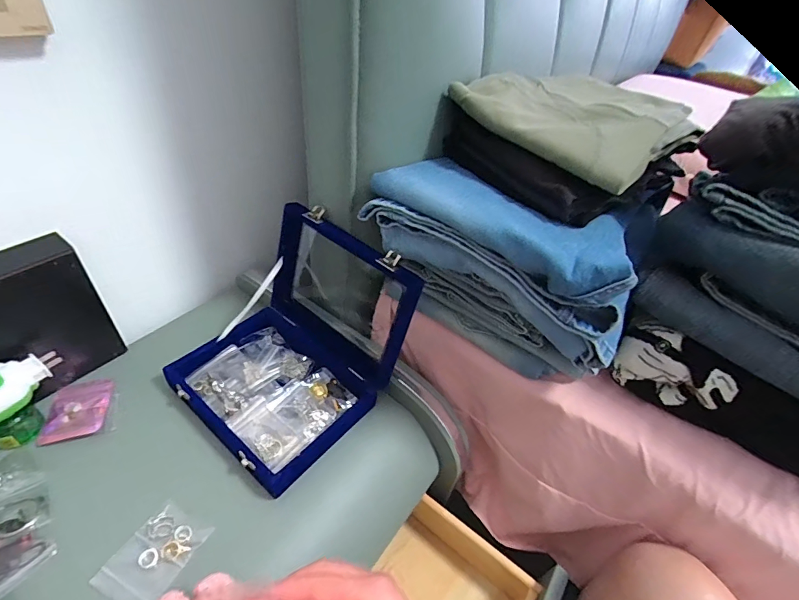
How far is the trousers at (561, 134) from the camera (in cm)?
45.2
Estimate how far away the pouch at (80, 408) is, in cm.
45.7
